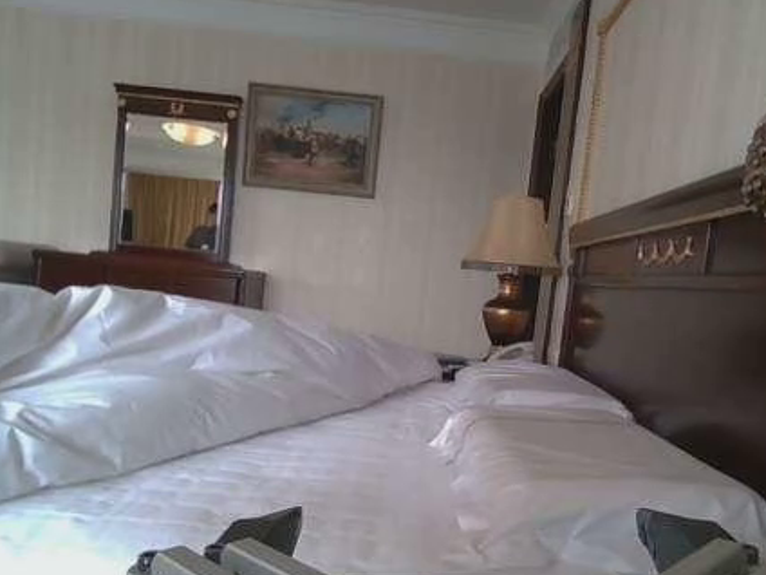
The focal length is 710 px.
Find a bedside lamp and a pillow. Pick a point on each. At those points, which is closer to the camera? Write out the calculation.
Bedside lamp: pixel (512, 246), depth ≈ 295.9 cm
Pillow: pixel (495, 386), depth ≈ 184.3 cm
Comparison: 184.3 < 295.9
Closer to the camera: pillow
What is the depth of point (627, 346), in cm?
190.9
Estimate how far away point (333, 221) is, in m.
4.292
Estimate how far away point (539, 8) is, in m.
3.896
